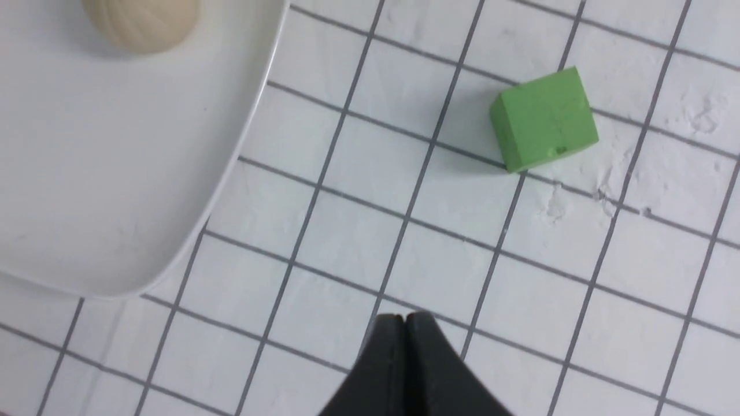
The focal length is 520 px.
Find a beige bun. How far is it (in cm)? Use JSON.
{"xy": [144, 22], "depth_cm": 24.2}
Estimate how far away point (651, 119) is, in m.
0.253
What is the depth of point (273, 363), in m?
0.258
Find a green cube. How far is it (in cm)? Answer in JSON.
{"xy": [543, 118], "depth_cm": 22.2}
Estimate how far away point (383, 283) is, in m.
0.256
